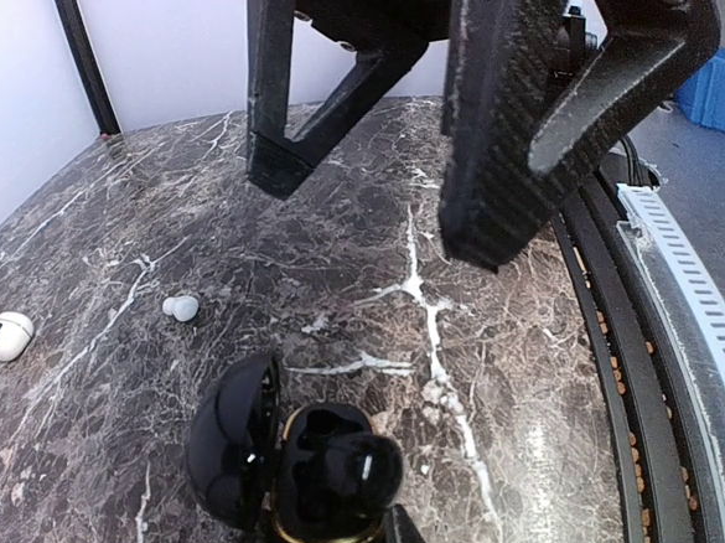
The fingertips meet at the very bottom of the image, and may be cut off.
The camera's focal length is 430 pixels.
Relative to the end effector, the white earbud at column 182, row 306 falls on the left.
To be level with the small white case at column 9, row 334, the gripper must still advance 18.2 centimeters.
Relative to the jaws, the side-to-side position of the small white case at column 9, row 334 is 25.5 centimeters left.
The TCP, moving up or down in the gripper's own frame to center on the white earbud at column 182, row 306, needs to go 3.3 centimeters down.
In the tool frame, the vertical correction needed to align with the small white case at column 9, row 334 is 5.3 centimeters down.
